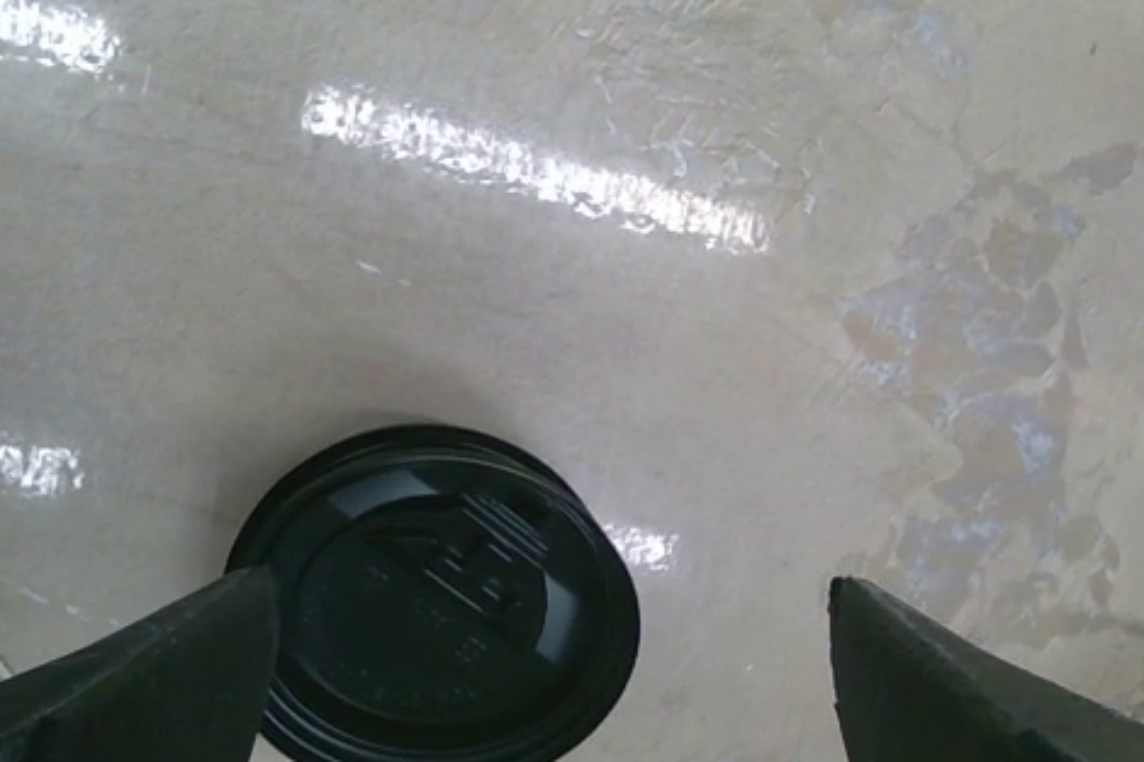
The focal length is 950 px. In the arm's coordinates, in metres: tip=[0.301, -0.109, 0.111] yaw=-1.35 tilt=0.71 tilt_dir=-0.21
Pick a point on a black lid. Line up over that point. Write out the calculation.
Black lid: pixel (458, 614)
Spot straight below the gripper: (451, 477)
Gap right in the picture: about 0.001 m
Gap up in the picture: about -0.035 m
Picture right, in the arm's axes = (cos(yaw), sin(yaw)) = (cos(-1.35), sin(-1.35)) = (0.219, -0.976)
Picture up, in the arm's axes = (-sin(yaw), cos(yaw)) = (0.976, 0.219)
Move = gap right * picture right + gap up * picture up = 0.001 * (0.219, -0.976) + (-0.035) * (0.976, 0.219) = (-0.034, -0.009) m
New position = tip + move = (0.301, -0.109) + (-0.034, -0.009) = (0.267, -0.118) m
Distance to move = sqrt((-0.034)^2 + (-0.009)^2) = 0.035 m
Lined up before the move (within 0.02 m)? 0.035 >= 0.02, so no
